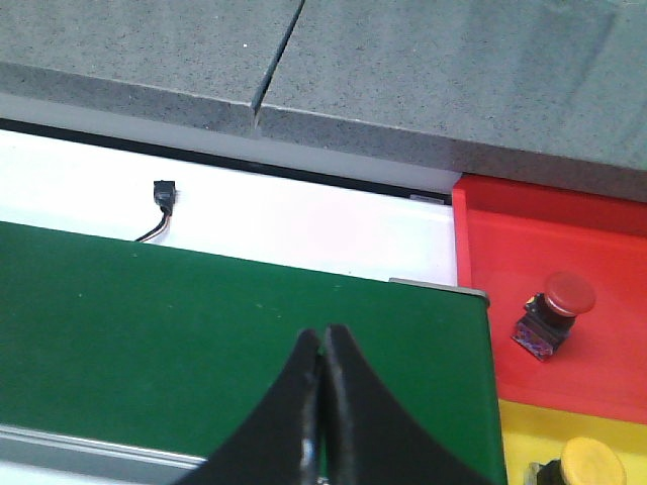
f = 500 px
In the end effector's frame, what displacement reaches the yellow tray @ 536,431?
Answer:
15.9 centimetres to the right, 20.5 centimetres down, 20.6 centimetres forward
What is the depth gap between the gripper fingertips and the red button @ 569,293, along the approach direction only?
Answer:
24.6 centimetres
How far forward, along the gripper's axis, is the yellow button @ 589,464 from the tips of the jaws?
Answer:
13.4 centimetres
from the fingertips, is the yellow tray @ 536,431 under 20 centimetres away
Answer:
no
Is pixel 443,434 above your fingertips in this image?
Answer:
no
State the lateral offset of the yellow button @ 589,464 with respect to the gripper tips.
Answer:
15.6 centimetres to the right
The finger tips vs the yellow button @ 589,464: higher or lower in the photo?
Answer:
higher
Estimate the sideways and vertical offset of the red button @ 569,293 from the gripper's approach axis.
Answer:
18.6 centimetres to the right, 10.9 centimetres down
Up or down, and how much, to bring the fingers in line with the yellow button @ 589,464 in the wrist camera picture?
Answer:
16.4 centimetres down
